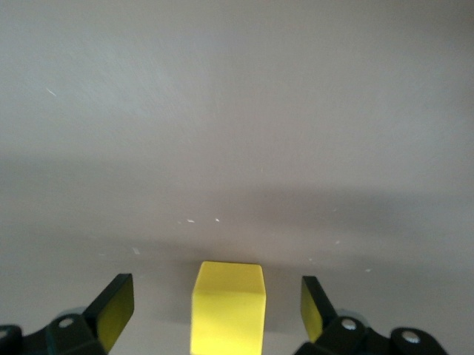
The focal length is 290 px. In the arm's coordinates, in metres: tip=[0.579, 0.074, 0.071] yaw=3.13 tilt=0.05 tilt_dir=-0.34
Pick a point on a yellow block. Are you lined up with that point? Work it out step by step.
Yellow block: pixel (229, 296)
Where the gripper would land: (228, 242)
Offset right in the image ~ 0.003 m
Offset up in the image ~ -0.023 m
Image right, in the arm's axes = (cos(yaw), sin(yaw)) = (cos(3.13), sin(3.13)) = (-1.000, 0.012)
Image up, in the arm's axes = (-sin(yaw), cos(yaw)) = (-0.012, -1.000)
Move = offset right * image right + offset up * image up = 0.003 * (-1.000, 0.012) + (-0.023) * (-0.012, -1.000) = (-0.003, 0.023) m
Target = tip + move = (0.579, 0.074) + (-0.003, 0.023) = (0.576, 0.097) m
Distance to move = sqrt((-0.003)**2 + 0.023**2) = 0.023 m
Lined up (within 0.02 m)? 0.023 >= 0.02, so no
